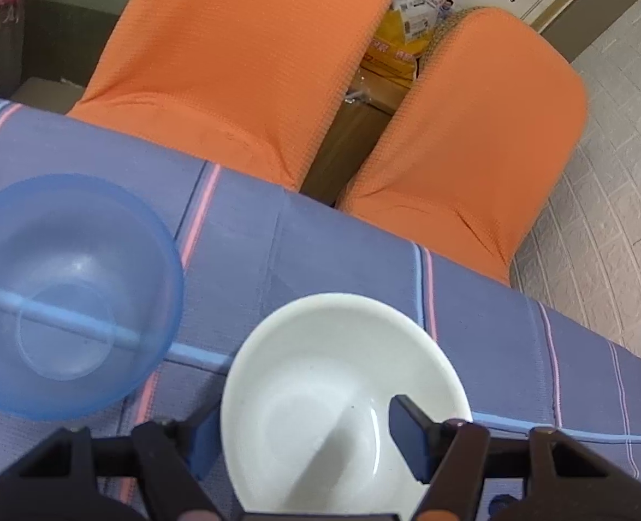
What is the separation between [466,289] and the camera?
0.964ft

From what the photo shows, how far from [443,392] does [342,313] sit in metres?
0.06

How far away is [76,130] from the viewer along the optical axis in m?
0.21

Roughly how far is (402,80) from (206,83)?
0.56 meters

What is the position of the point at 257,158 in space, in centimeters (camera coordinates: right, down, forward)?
(-9.7, -16.1, 61.7)

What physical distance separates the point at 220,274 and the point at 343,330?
0.236 ft

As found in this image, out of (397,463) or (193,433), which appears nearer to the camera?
(193,433)

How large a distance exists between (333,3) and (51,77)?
1.14 m

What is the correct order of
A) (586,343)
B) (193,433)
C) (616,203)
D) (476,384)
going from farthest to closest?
(616,203), (586,343), (476,384), (193,433)

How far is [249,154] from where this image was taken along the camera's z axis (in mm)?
616

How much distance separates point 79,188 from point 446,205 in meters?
0.70

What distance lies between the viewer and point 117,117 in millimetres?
545

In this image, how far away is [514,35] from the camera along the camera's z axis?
21.91 inches

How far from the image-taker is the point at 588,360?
1.120 feet

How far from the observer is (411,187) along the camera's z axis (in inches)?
28.28

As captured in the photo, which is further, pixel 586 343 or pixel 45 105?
pixel 45 105

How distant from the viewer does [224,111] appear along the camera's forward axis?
606 millimetres

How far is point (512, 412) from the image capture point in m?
0.25

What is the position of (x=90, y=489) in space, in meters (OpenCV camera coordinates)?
(-0.043, 0.041, 0.058)

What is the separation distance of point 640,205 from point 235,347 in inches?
33.23

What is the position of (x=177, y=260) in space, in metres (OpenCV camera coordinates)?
(-0.055, -0.001, 0.150)

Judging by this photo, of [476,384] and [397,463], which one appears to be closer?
[397,463]

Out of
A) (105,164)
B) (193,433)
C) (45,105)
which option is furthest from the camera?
(45,105)
